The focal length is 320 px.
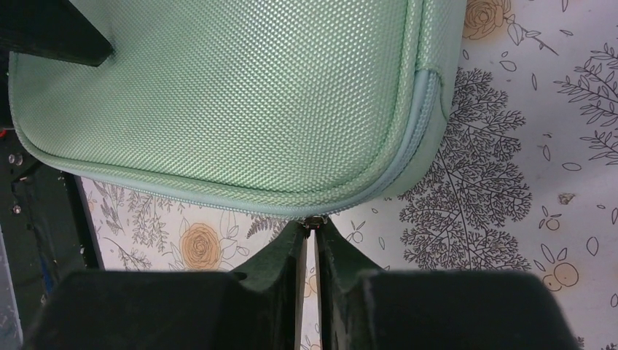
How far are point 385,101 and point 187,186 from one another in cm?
7.9

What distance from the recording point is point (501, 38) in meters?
0.166

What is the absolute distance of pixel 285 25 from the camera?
4.16 inches

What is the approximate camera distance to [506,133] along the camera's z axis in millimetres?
164

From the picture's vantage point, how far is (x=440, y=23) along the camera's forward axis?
0.313 feet

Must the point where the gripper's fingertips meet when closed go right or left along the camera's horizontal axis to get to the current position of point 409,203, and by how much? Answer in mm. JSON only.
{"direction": "right", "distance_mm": 57}

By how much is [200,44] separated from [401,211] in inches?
5.29

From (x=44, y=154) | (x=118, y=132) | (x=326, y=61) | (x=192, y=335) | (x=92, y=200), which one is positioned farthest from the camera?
(x=92, y=200)

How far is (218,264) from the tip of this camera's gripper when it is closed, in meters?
0.119

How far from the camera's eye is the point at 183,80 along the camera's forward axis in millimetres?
123

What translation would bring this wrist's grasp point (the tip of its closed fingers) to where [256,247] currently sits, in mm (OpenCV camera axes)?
(-39, 30, 73)

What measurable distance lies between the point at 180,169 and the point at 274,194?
0.136ft

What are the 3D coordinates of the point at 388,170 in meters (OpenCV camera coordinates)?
(0.024, -0.002, 0.101)

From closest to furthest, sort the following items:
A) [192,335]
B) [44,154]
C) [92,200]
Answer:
[192,335] < [44,154] < [92,200]

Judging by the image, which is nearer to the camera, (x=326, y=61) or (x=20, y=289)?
(x=326, y=61)

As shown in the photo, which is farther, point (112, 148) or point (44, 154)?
point (44, 154)

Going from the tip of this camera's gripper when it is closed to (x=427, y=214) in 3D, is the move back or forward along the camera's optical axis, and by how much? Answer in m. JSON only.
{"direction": "forward", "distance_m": 0.029}

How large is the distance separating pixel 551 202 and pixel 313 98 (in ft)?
0.444

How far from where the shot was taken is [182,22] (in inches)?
4.94

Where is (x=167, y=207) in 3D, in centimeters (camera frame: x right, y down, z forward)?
(-11.8, 2.4, 25.7)

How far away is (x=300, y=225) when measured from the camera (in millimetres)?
125

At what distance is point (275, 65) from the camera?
0.107 metres

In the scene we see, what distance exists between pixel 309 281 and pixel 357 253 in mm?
122

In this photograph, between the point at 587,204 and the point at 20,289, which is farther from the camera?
the point at 20,289

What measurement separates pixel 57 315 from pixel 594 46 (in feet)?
0.706

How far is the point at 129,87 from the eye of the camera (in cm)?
13.5

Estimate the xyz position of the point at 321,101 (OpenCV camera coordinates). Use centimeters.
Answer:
(0.3, -2.5, 10.2)
